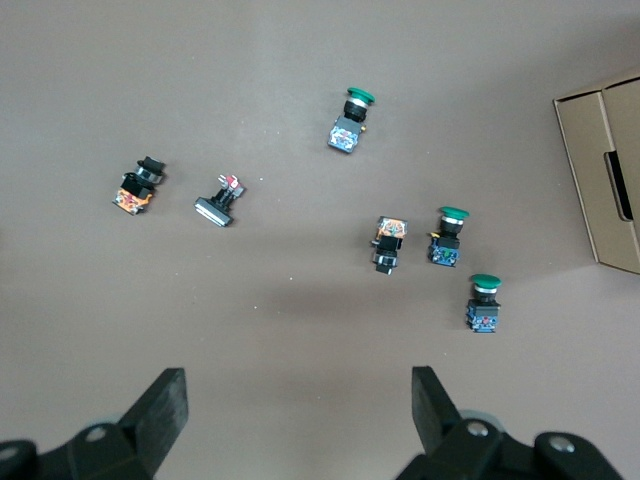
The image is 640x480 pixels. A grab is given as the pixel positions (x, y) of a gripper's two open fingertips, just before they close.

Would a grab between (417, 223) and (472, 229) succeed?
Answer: Yes

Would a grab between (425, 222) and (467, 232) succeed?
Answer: Yes

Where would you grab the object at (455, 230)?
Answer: [[422, 231], [463, 238]]

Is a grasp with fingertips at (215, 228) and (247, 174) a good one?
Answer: Yes

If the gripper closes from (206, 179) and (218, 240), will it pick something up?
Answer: Yes

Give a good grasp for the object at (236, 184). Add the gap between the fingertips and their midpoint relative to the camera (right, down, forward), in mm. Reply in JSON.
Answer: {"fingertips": [[217, 170], [234, 230]], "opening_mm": 83, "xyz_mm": [-131, -56, 527]}

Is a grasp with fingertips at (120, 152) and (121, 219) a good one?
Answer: No

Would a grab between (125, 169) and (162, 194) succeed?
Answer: Yes

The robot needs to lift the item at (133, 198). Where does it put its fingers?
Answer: [[115, 173], [170, 197]]

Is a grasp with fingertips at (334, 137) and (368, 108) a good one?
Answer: No

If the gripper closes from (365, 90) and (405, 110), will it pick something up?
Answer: No

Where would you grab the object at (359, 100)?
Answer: [[330, 113], [371, 131]]

